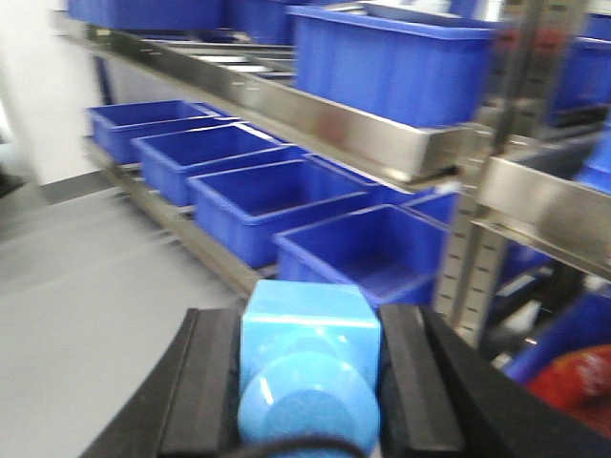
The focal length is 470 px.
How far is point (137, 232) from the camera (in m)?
2.186
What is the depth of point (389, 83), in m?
0.801
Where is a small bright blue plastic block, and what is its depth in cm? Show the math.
Location: (291, 317)
Edge pixels: (242, 336), (380, 336)
Size in pixels = 380 − 242 = 138 px
Real size ≈ 3.1 cm
Depth = focal length × real size ÷ size in pixels = 470 × 3.1 ÷ 138 = 10.6 cm
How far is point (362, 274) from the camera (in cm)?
140.5
